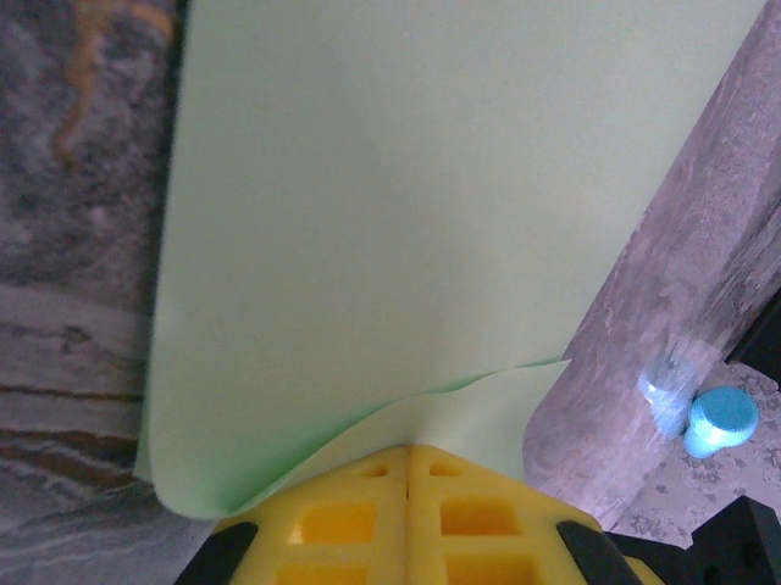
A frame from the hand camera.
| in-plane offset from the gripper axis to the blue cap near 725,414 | right by 25 centimetres; down by 17 centimetres |
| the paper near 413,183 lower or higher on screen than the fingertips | higher |
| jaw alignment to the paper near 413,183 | right by 0 centimetres; up by 6 centimetres |
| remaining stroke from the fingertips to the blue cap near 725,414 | 22 centimetres |
